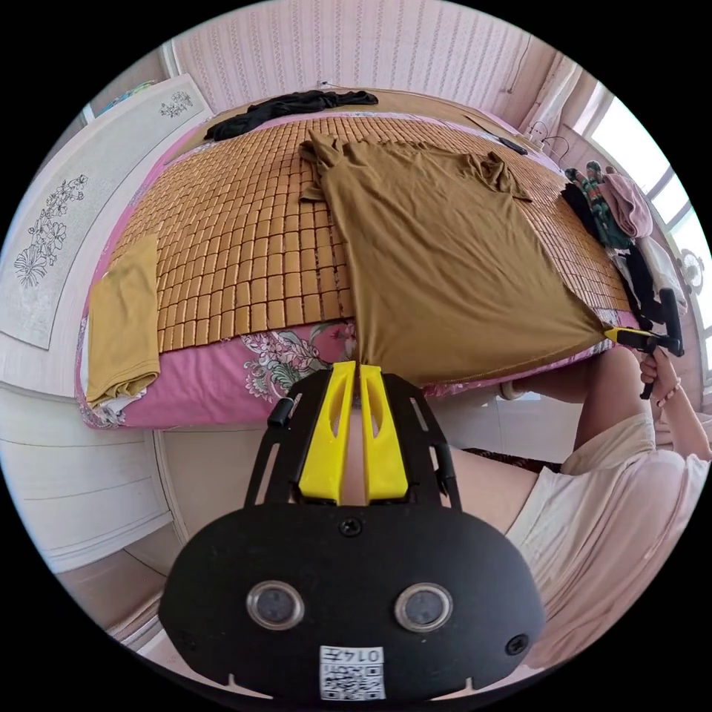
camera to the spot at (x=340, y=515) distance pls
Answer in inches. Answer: 1.9in
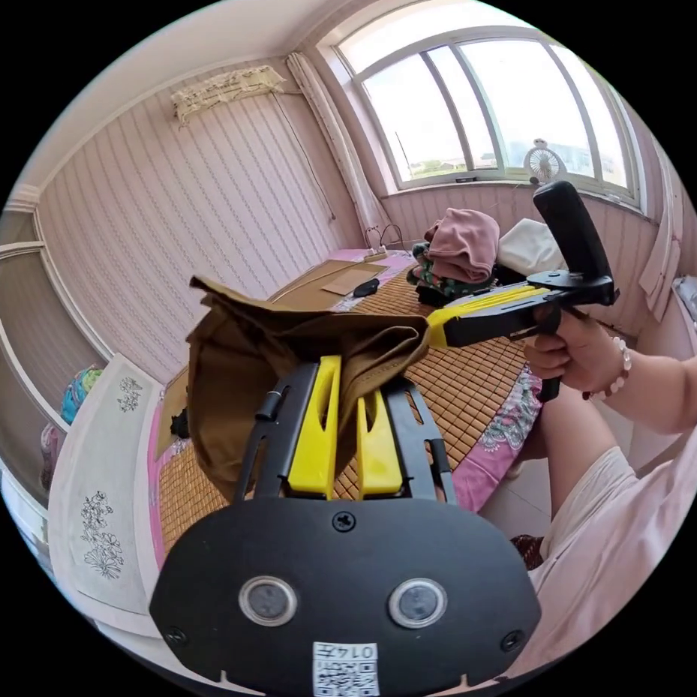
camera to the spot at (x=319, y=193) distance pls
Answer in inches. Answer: 82.9in
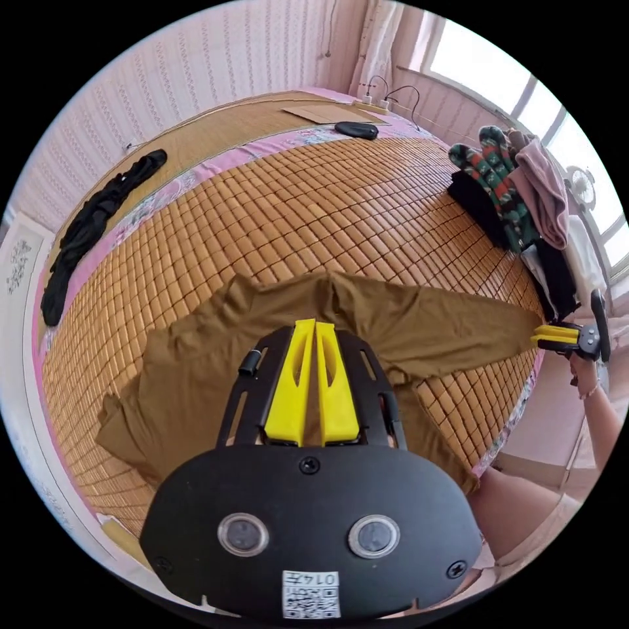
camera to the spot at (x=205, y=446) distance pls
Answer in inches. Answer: 8.9in
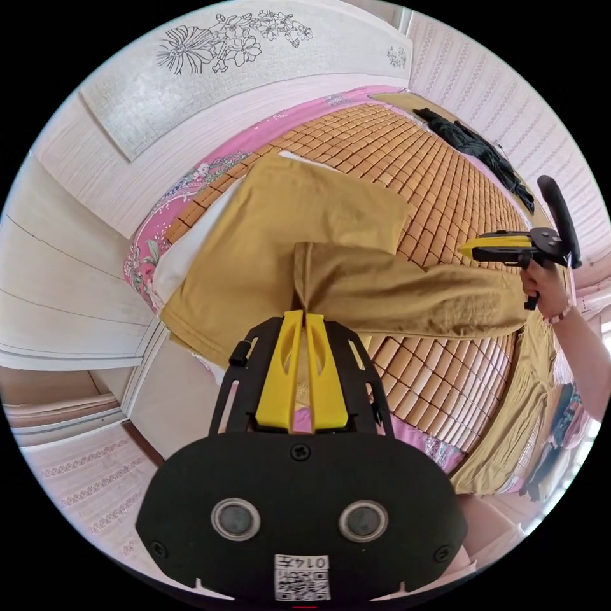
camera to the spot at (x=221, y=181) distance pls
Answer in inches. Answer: 12.2in
